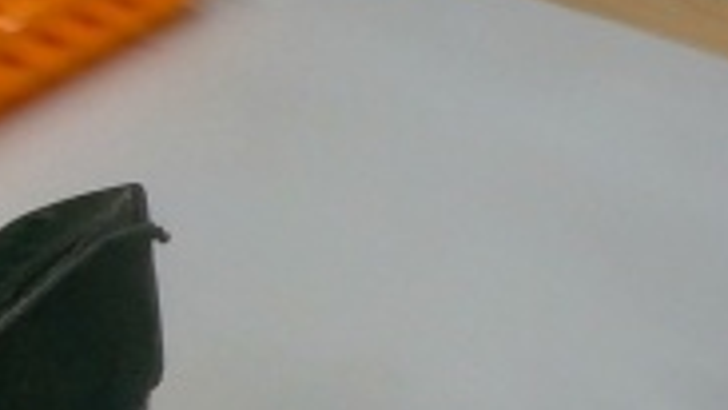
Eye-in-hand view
In camera coordinates, point <678, 145> has a depth of 0.368 m.
Point <256, 224> and point <491, 232> sit about 0.096 m from each other.
The range from the camera to point <264, 400> is 0.298 m.
From the viewpoint of this photo, point <491, 232> is 0.343 m away.
The distance from point <264, 400> to point <678, 145> is 0.206 m.
In camera coordinates, point <256, 224> has a depth of 0.362 m.
